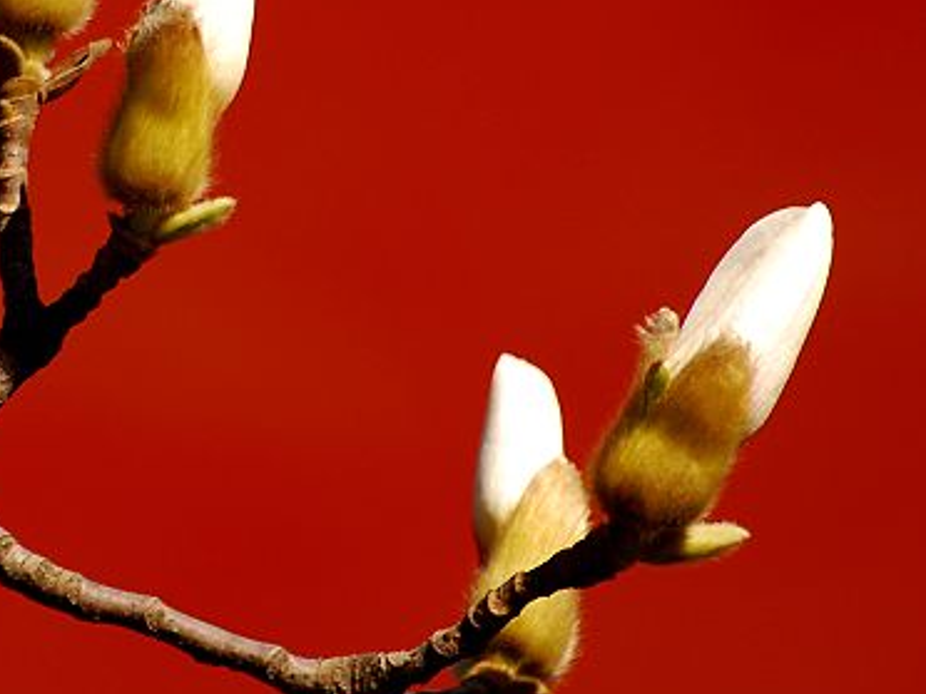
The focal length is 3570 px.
Measured from the camera, pixel (725, 376) is 60 centimeters away.
The white petal near (765, 299) lies at roughly 60 centimeters from the camera.
Along the camera's viewing axis, pixel (526, 461) is 67 centimeters out.
In the real scene, the white petal near (765, 299) and pixel (23, 18) are separated by 14 centimeters, point to point.
Seen from the camera, pixel (738, 344) lies at a depth of 60 centimeters.
The camera sees pixel (23, 18) at a depth of 62 centimeters.
